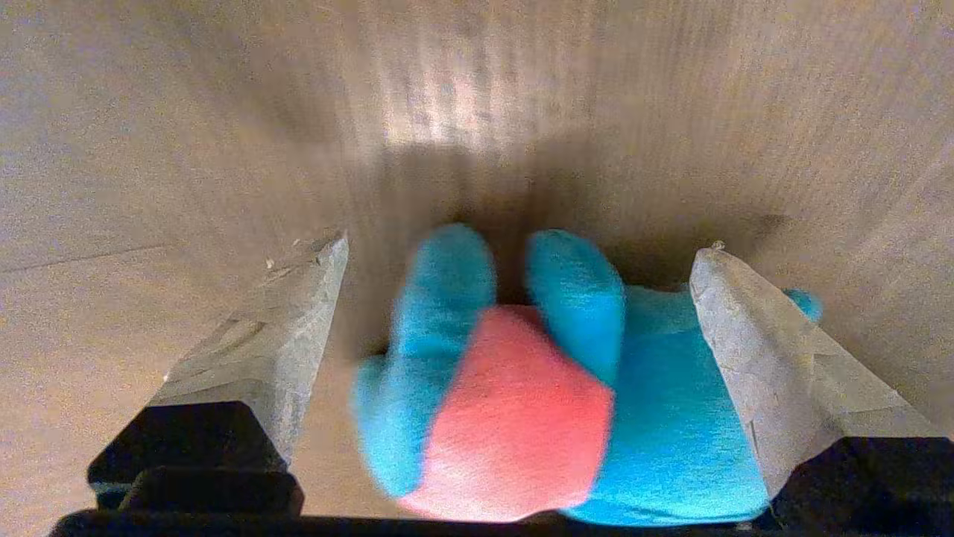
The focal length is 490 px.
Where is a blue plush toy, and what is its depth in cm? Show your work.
Pixel: (551, 407)
Opposite edges: (558, 508), (567, 233)
Span in the image = √((567 − 558)² + (508 − 233)²) = 275 px
Actual span ≈ 8.5 cm
Distance = focal length × actual span ÷ span in the image = 490 × 8.5 ÷ 275 = 15.1 cm
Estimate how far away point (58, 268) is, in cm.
14.5
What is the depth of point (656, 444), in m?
0.155
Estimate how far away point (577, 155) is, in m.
0.154
